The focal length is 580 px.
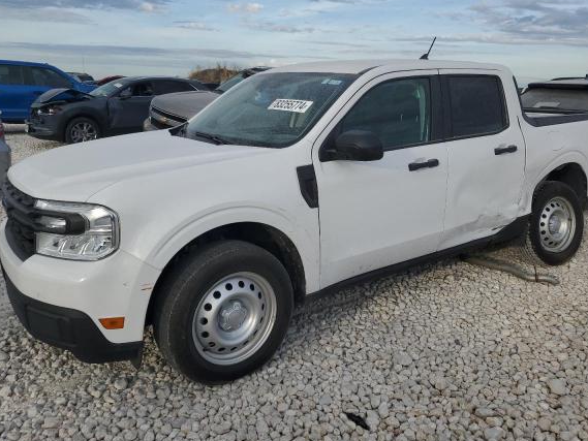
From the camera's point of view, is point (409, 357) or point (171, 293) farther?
point (409, 357)

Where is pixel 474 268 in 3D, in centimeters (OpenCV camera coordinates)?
(165, 43, 524)

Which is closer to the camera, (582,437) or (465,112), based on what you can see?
(582,437)

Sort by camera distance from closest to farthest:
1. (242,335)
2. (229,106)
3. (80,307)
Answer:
(80,307) → (242,335) → (229,106)

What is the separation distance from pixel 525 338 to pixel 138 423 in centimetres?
258

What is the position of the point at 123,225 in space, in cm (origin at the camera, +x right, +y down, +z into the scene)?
(-82, 2, 279)

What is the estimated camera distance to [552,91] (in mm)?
7491

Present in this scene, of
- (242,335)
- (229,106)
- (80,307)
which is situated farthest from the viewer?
(229,106)

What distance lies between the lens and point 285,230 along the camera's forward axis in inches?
130

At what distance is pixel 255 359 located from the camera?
335cm

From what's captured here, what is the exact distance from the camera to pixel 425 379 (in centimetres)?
340

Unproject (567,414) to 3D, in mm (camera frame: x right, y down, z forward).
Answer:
(1465, 1039, 3065)

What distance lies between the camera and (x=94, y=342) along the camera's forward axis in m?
2.86

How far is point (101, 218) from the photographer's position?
9.14ft

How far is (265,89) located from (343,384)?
7.04ft

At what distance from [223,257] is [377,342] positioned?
4.48ft

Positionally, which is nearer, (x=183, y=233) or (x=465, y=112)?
(x=183, y=233)

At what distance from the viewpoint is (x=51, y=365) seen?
3480 mm

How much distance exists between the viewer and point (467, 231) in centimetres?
439

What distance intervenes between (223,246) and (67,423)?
119 centimetres

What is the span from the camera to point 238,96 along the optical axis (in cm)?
434

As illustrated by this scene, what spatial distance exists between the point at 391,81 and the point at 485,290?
1.99 m

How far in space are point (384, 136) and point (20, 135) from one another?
12831mm
